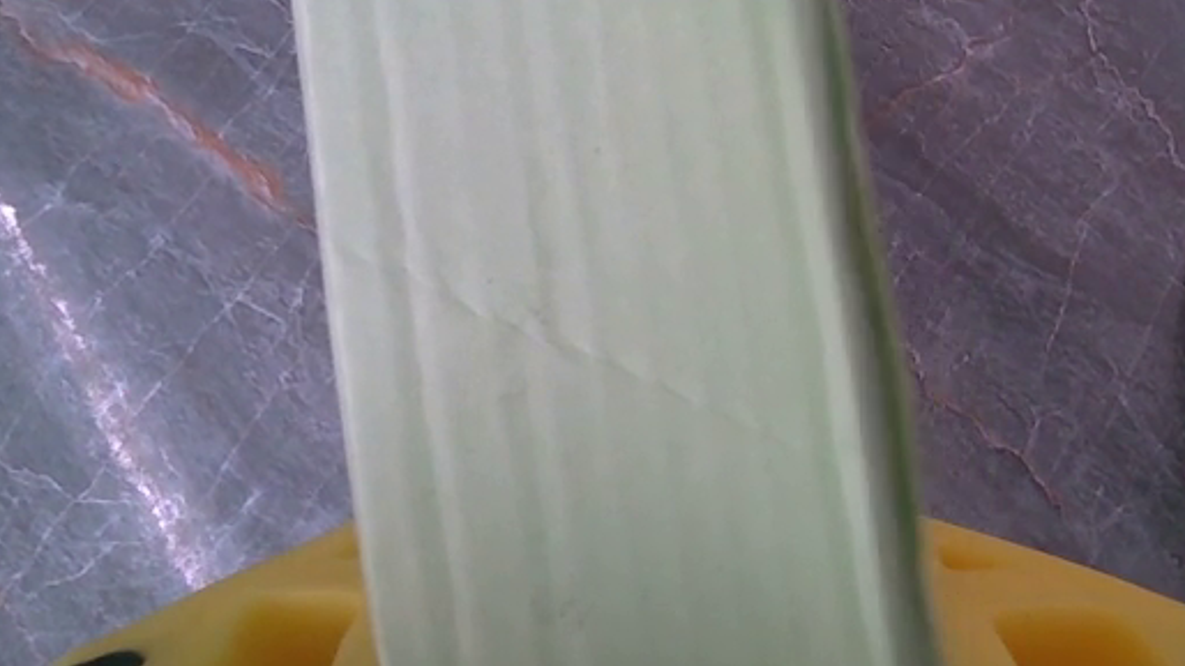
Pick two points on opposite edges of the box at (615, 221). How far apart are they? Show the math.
Actual size ≈ 3.7 cm
Endpoints: (323, 258), (863, 190)
Size in pixels = sqrt((863 - 323)^2 + (258 - 190)^2) = 544 px
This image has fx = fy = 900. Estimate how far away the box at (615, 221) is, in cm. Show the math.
Distance = focal length * actual size / size in pixels = 900 * 3.7 / 544 = 6.1 cm
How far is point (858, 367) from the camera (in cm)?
6.0
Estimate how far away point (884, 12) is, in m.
0.182
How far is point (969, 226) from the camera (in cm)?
17.5
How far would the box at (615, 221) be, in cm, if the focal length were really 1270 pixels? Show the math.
Distance = focal length * actual size / size in pixels = 1270 * 3.7 / 544 = 8.6 cm
